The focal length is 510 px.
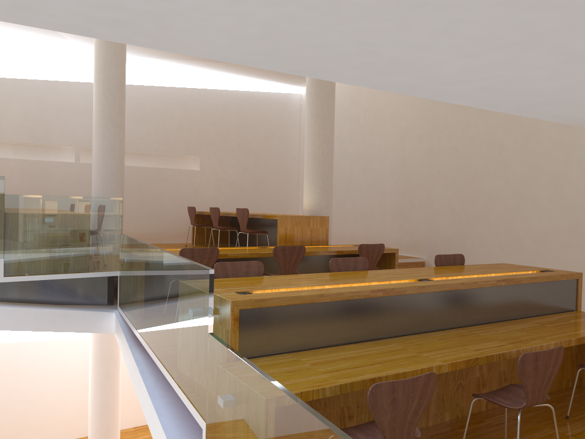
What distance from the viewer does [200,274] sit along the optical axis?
2651 millimetres

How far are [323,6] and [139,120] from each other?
919 centimetres

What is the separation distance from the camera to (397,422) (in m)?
2.14

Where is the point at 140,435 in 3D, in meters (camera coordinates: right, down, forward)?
(-2.64, 3.76, 8.81)

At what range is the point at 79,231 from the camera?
5.11 meters

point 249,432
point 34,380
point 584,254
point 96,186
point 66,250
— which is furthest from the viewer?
point 34,380

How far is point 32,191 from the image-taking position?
818cm

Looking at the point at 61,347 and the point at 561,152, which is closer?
the point at 561,152

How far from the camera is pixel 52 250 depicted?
4972 mm

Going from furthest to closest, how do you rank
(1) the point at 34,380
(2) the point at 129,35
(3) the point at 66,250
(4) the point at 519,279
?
1. (1) the point at 34,380
2. (3) the point at 66,250
3. (4) the point at 519,279
4. (2) the point at 129,35

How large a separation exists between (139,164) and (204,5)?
9.32 m

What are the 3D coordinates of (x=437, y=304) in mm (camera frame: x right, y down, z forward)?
(961, 563, 3363)

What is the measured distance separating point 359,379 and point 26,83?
25.8ft

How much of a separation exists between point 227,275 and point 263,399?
1.70 meters

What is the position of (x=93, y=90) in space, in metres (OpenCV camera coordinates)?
(-2.74, -1.79, 7.00)

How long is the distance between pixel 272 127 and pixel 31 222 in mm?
6227

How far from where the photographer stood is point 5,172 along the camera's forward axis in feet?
26.2

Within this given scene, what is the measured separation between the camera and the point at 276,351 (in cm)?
274

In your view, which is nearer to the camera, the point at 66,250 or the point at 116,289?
the point at 66,250

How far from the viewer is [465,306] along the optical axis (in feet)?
11.5

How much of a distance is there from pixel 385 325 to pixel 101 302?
355 centimetres

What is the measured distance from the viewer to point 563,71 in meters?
0.54

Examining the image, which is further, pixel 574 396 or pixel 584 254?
pixel 584 254
